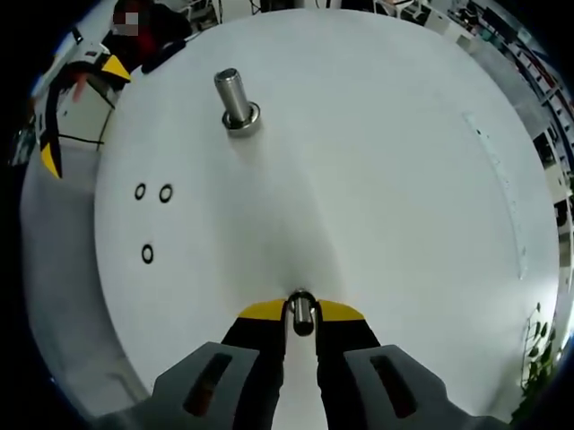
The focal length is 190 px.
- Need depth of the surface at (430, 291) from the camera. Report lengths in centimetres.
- 13.0 cm from the camera.
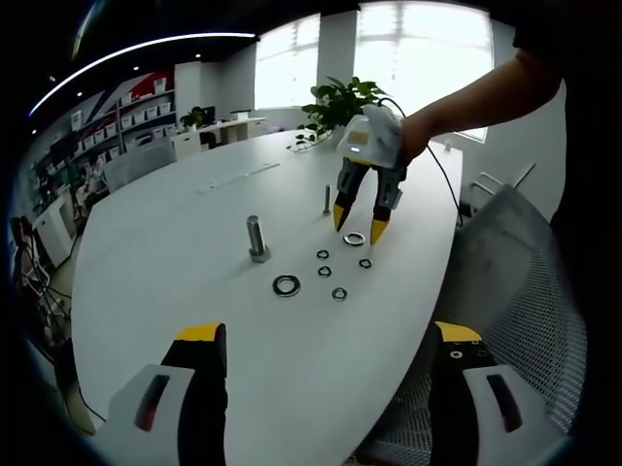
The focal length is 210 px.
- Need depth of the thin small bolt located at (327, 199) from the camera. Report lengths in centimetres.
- 37.9 cm from the camera.
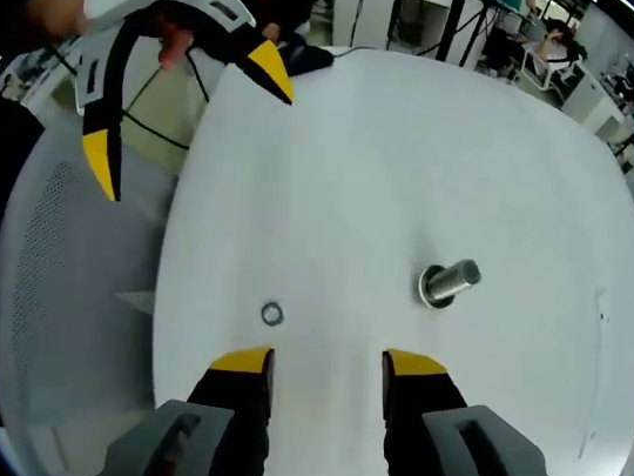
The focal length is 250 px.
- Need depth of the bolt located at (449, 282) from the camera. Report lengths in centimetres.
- 14.8 cm from the camera.
